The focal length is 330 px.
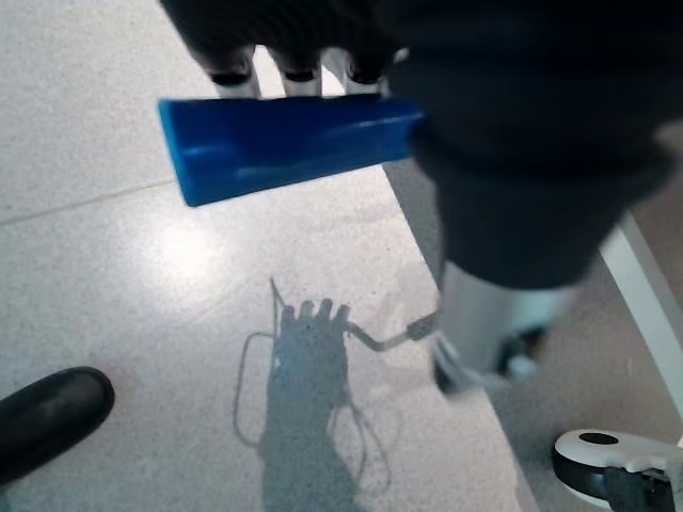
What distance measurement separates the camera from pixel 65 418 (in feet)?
1.011

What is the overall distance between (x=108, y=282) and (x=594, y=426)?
66.2 cm

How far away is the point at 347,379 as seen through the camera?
0.417 m

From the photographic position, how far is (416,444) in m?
0.422

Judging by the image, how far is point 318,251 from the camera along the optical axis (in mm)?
442

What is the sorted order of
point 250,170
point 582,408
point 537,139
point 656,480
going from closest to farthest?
point 537,139, point 250,170, point 656,480, point 582,408

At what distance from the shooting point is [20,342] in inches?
12.93

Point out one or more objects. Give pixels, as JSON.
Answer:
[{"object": "blue handle", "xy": [287, 145]}, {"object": "bed caster", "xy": [614, 464]}]

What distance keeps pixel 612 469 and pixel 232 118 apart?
0.489 m

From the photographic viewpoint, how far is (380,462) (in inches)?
16.01

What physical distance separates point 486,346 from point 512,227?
4.8 cm

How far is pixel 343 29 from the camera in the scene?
7.9 cm

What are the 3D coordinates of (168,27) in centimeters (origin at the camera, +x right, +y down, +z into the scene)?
(-24.2, -33.2, 44.9)

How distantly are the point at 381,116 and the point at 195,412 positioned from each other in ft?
1.198

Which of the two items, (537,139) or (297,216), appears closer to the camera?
(537,139)

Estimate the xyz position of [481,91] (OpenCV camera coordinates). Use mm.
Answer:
(22, -31, 56)

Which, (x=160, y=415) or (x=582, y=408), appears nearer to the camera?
(x=160, y=415)

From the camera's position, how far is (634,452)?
0.370 meters
